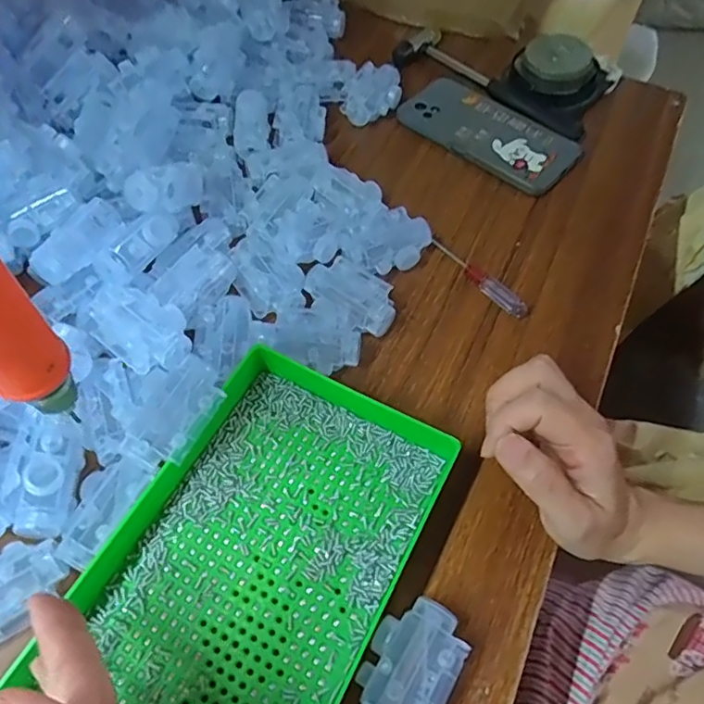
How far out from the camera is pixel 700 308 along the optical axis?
1.027 metres

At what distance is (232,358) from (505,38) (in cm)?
47.9

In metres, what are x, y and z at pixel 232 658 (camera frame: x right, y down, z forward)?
(-0.063, 0.163, 0.303)

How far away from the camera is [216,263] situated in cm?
41.5

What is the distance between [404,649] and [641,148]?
0.486 metres

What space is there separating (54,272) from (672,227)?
2.094ft

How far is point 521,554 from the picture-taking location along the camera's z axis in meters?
0.344

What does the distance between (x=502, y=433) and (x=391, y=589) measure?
10.8 cm

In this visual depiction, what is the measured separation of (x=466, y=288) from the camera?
1.461 ft

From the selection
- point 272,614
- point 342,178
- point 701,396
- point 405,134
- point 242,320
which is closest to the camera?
point 272,614

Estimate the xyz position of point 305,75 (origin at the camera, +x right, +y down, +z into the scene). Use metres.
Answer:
(-0.044, -0.260, 0.535)

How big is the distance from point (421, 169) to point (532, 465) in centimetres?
31.1

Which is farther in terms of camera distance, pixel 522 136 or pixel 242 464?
pixel 522 136

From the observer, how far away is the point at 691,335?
43.56 inches

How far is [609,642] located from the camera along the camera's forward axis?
429 millimetres

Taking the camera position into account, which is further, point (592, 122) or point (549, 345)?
point (592, 122)

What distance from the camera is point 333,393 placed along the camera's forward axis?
366mm

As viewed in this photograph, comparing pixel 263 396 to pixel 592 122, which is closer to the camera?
pixel 263 396

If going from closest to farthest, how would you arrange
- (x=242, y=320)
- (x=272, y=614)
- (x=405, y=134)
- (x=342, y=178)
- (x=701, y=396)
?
(x=272, y=614) → (x=242, y=320) → (x=342, y=178) → (x=405, y=134) → (x=701, y=396)

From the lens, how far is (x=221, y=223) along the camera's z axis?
452 millimetres

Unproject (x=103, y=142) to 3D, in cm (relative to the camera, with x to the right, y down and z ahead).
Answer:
(-19.6, -16.5, 44.9)

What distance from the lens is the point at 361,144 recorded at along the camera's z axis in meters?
0.540

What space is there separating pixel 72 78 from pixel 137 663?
45.0 centimetres
